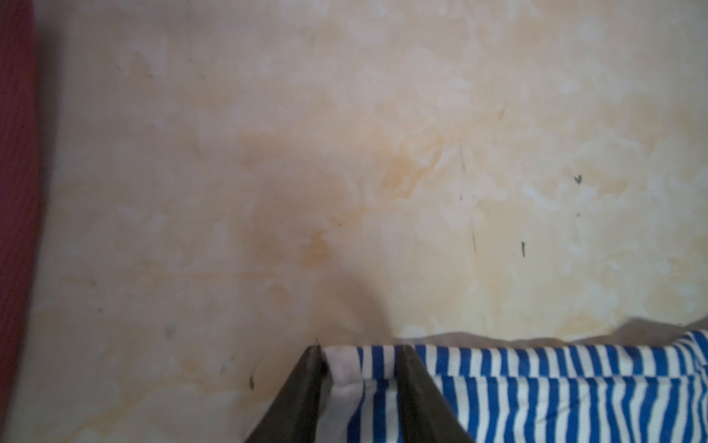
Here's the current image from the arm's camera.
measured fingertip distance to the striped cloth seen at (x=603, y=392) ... 110 millimetres
